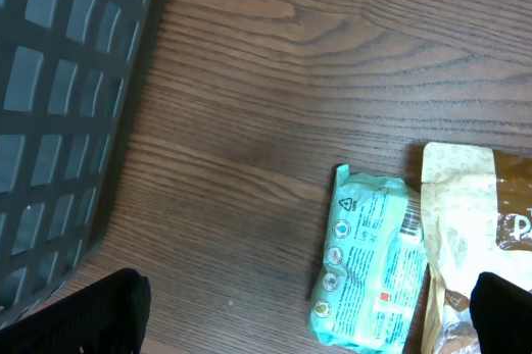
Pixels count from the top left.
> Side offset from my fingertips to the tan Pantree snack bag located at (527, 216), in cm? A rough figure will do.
right by 13 cm
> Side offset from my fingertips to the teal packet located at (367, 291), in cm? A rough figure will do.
right by 4 cm
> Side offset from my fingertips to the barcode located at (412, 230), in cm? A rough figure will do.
right by 7 cm
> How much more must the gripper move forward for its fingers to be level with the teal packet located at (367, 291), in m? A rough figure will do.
0.10 m
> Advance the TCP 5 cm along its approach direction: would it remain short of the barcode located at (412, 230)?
yes
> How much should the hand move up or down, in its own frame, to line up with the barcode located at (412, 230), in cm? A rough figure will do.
down by 6 cm
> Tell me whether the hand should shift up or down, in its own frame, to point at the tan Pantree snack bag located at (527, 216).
down
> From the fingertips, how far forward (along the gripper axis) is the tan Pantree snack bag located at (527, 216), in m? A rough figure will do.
0.09 m
